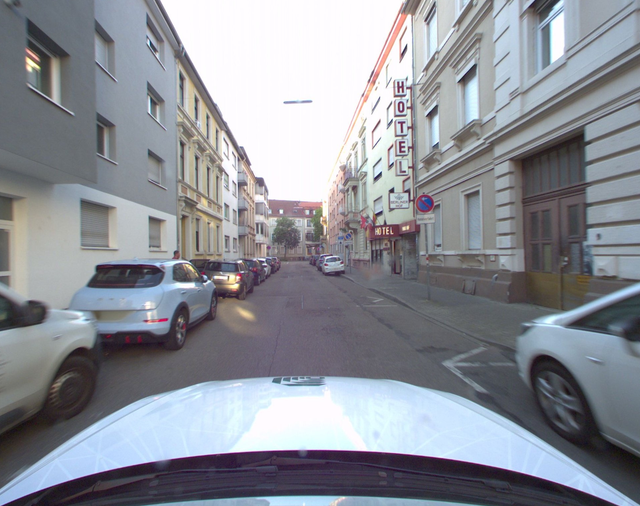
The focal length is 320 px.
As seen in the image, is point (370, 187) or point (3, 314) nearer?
point (3, 314)

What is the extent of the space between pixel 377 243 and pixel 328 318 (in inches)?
692

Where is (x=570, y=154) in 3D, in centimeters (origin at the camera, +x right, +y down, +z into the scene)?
(561, -218, 780)

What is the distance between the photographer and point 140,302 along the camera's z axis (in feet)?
15.9

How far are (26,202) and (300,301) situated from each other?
7600 mm

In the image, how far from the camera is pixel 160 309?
4996mm

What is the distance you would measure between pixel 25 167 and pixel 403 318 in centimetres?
878

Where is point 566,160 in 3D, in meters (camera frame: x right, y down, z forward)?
(5.57, -2.08, 7.85)

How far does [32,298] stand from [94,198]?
7.56 m

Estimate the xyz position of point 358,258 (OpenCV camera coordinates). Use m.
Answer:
(3.50, 0.52, 30.70)

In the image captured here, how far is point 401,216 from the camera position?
19.2m

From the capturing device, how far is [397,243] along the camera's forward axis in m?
21.3

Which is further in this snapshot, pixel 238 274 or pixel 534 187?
pixel 238 274

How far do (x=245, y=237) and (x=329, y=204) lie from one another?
24.4 m

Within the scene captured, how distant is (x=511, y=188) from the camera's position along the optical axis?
9.32 metres

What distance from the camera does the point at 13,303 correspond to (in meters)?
2.40

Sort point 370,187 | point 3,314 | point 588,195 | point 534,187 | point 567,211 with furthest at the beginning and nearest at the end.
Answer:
point 370,187 > point 534,187 > point 567,211 > point 588,195 > point 3,314

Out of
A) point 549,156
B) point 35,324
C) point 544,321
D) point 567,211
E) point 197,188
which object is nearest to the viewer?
point 35,324

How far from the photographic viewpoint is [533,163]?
913 cm

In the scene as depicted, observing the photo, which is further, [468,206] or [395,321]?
[468,206]

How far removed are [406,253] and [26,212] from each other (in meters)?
16.7

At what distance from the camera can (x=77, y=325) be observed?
308cm

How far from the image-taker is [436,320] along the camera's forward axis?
7886mm
